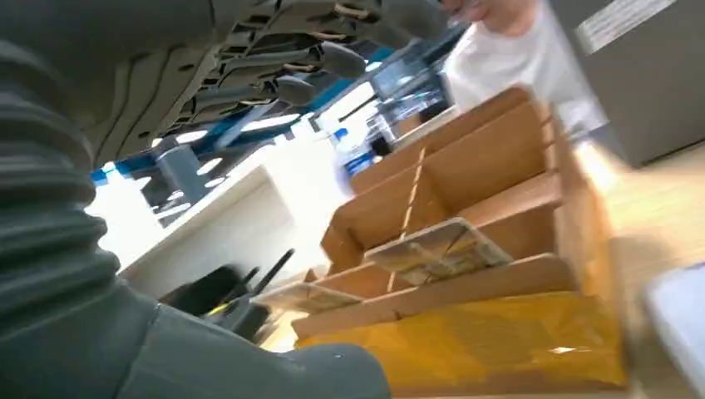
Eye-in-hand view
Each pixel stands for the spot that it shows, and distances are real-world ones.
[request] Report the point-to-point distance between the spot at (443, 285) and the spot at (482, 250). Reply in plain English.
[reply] ~3.2 centimetres
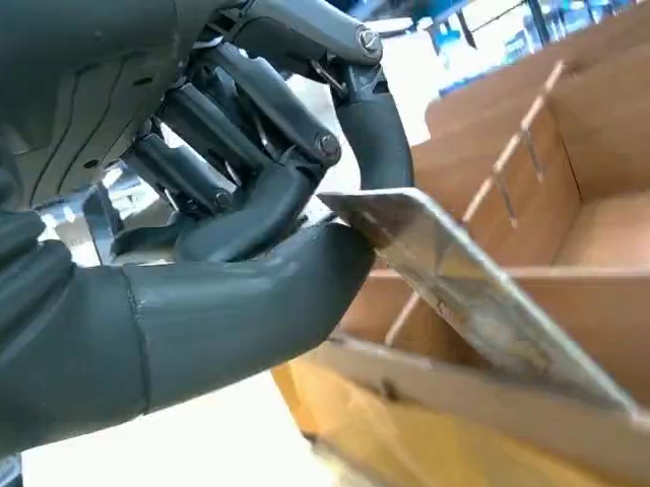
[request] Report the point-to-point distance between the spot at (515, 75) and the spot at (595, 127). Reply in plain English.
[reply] ~4.7 centimetres
